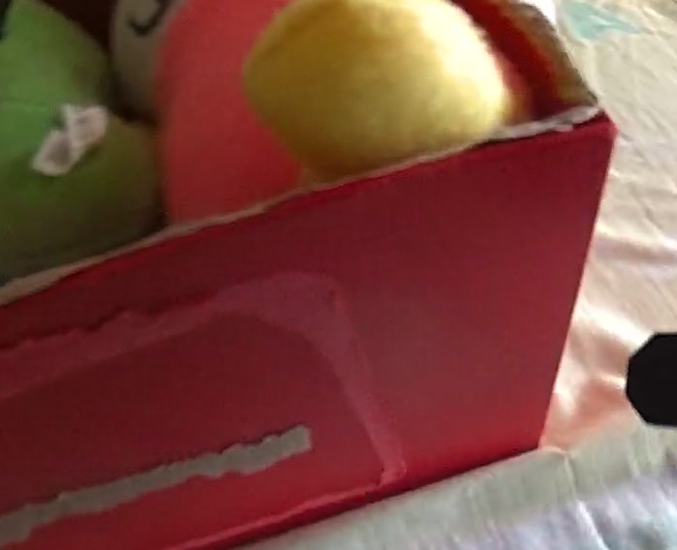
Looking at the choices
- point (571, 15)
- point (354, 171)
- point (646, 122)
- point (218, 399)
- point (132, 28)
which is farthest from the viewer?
point (571, 15)

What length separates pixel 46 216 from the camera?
0.497 ft

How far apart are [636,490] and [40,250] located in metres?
0.18

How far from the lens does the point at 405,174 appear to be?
0.11 metres

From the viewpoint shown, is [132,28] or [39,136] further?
[132,28]

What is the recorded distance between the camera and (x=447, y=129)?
0.370 feet

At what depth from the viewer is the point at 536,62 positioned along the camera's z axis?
0.420ft

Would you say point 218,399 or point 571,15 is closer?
point 218,399

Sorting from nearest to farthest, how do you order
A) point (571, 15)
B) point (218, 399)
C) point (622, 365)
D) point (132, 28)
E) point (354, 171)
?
point (354, 171) → point (218, 399) → point (132, 28) → point (622, 365) → point (571, 15)

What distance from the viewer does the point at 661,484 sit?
0.20 m

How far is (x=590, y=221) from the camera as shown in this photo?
132mm

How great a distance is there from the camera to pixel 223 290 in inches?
4.68

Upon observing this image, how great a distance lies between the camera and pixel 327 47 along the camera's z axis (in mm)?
102

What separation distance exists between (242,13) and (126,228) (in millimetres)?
54

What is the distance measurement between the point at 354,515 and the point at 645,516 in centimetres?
8.7

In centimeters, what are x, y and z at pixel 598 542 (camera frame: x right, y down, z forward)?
(7.4, 7.7, 18.9)

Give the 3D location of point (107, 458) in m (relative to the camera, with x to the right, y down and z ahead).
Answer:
(-0.050, 0.036, 0.145)

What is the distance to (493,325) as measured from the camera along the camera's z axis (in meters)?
0.15

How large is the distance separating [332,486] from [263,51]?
4.78 inches

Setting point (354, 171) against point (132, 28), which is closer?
point (354, 171)

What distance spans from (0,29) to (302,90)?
0.401 feet

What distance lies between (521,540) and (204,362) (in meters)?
0.12

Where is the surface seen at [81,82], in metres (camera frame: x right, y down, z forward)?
(-0.071, -0.054, 0.183)
